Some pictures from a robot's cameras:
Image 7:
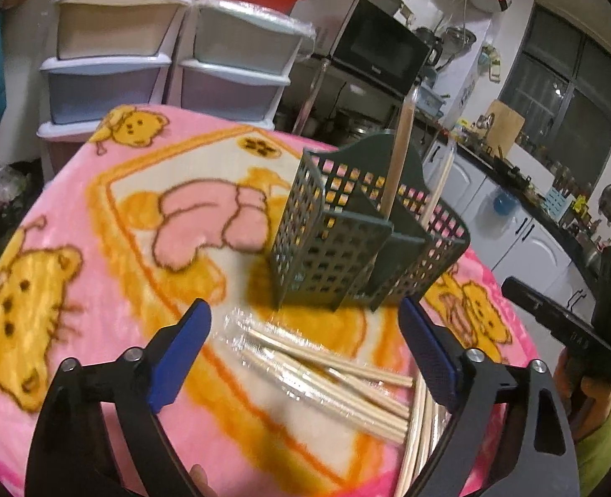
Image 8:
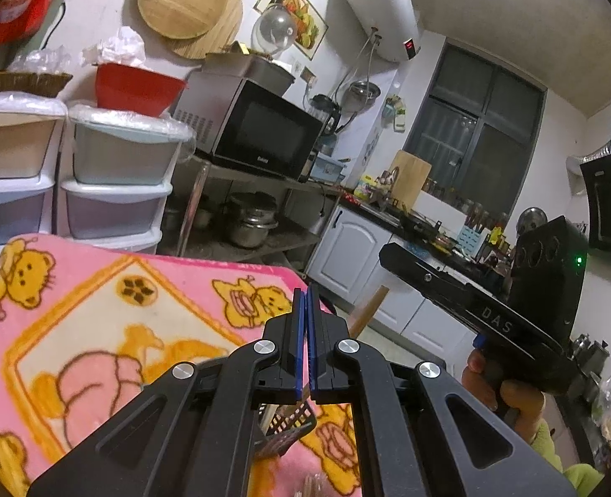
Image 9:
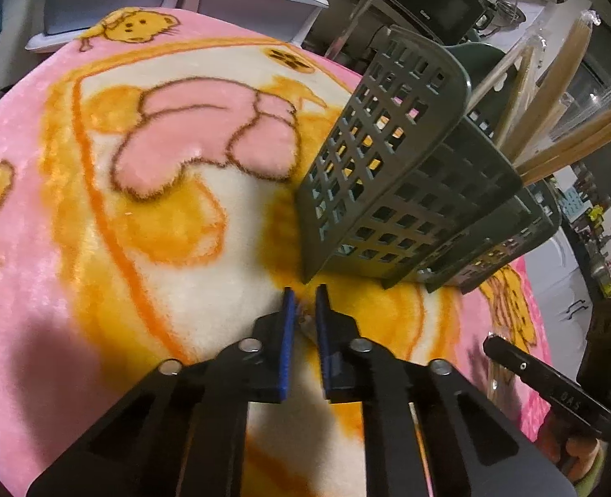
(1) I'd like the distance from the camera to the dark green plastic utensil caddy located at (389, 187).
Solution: 8.8 cm.
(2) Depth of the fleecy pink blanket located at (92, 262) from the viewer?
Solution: 8.5 cm.
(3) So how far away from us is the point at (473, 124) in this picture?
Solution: 6.4 cm.
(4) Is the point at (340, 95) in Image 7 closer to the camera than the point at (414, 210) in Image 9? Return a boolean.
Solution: False
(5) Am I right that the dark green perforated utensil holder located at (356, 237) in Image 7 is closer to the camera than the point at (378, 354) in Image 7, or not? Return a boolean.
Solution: True
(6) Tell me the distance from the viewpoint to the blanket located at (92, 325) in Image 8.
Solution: 29.9 cm.
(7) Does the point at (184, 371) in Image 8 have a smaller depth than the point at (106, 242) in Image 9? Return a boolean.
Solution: True
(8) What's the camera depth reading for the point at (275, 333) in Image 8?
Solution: 8.8 cm.
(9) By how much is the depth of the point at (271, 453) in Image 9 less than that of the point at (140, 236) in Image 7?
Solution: 13.5 cm.
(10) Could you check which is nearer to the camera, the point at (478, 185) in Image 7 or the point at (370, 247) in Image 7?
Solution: The point at (370, 247) in Image 7.
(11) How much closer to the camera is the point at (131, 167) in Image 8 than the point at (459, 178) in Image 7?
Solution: 90.5 cm.
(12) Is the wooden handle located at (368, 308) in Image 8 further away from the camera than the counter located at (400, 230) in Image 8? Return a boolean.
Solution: False
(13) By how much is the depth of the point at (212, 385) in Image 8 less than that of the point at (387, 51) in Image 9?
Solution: 2.5 cm.
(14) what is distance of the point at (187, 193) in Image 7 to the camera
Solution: 29.3 cm.
